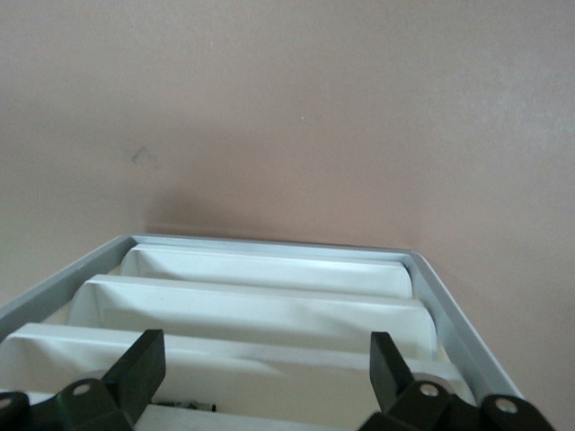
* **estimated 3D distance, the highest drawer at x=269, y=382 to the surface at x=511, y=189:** 25.0 centimeters
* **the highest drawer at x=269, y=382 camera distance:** 18.6 centimeters
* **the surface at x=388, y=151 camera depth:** 29.4 centimeters
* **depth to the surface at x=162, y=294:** 25.5 centimeters
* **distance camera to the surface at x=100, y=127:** 32.1 centimeters
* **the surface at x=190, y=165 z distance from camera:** 32.0 centimeters
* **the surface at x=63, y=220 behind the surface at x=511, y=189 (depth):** 6.6 centimeters
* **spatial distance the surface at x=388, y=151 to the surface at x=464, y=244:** 10.9 centimeters
